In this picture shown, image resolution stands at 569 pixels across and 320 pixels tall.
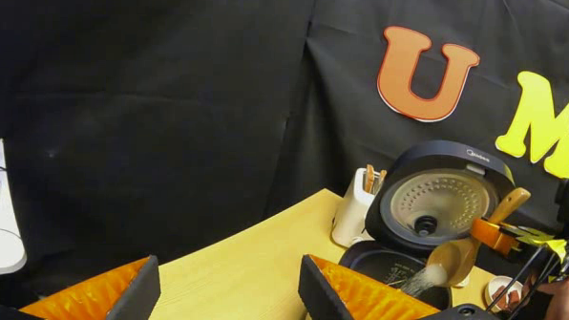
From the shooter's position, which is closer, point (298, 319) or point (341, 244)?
point (298, 319)

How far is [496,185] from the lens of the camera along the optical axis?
339 millimetres

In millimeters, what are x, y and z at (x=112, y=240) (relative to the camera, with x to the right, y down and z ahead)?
(-541, 309, 837)

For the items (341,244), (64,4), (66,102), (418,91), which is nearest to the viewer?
(64,4)

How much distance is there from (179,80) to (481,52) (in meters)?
0.920

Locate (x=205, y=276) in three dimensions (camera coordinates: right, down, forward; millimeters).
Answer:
(-136, 246, 509)

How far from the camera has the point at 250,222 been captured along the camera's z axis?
4.069 feet

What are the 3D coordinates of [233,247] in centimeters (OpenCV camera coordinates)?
(-10.2, 21.1, 60.8)

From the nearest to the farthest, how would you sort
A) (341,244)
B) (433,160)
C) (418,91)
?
(433,160), (341,244), (418,91)

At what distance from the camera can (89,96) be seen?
60.4 cm

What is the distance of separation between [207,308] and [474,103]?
0.921m

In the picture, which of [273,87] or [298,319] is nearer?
[298,319]

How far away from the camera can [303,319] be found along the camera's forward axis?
1.574 ft

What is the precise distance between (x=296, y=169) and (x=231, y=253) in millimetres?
618

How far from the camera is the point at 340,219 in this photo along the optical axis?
73.2 cm

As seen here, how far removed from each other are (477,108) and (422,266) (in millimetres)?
614

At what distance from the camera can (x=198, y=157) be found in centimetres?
92.0

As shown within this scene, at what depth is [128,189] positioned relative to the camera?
0.800m

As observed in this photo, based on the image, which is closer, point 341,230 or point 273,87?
point 341,230

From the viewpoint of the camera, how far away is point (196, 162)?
92.7 cm

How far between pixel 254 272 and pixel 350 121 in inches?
26.11

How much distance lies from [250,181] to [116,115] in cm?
57.9

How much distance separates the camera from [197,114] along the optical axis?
2.777ft
